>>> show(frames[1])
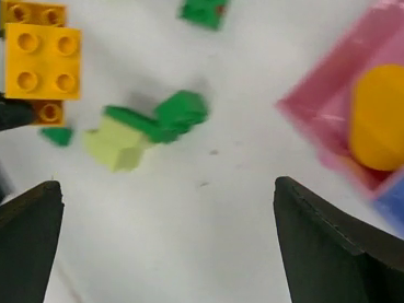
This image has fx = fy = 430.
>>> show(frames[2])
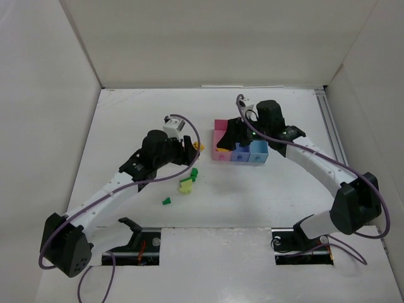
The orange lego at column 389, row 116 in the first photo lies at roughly 255 millimeters from the camera.
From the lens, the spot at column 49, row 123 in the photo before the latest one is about 206 millimeters away.
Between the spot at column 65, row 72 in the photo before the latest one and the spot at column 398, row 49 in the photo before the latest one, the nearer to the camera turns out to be the spot at column 65, row 72 in the photo before the latest one.
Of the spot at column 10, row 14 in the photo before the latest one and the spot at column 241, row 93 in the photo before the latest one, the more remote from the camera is the spot at column 241, row 93 in the photo before the latest one.
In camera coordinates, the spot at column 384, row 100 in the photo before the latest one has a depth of 257 millimeters.
